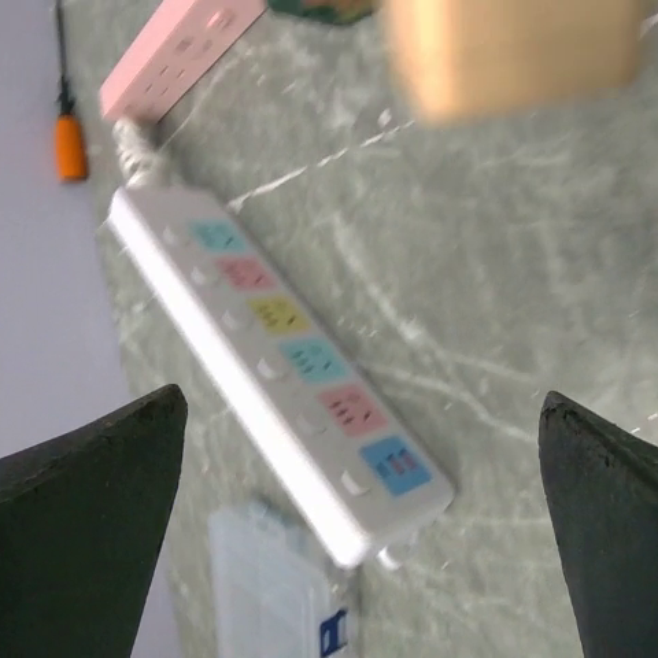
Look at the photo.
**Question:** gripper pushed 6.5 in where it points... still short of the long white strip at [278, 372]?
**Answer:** No.

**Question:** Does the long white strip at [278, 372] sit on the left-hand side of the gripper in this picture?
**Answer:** Yes.

